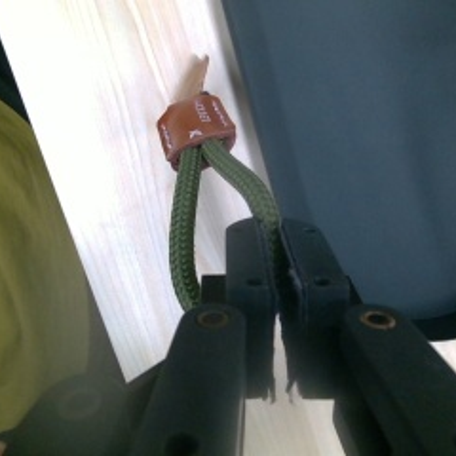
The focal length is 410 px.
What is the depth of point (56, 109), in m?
0.25
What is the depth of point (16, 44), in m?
0.25
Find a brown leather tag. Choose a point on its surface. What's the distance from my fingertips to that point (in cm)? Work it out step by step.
Where the fingertips would meet: pixel (265, 251), depth ≈ 11.2 cm
Brown leather tag: pixel (196, 122), depth ≈ 13.6 cm
Ahead = object depth − fingertip depth = 13.6 − 11.2 = 2.4 cm
Right of the fingertips ≈ -2.1 cm
Down from the fingertips ≈ -4.1 cm
Straight-line distance = √(ahead² + right² + down²) = √(2.4² + (-2.1)² + (-4.1)²) = 5.2 cm
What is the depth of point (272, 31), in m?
0.23
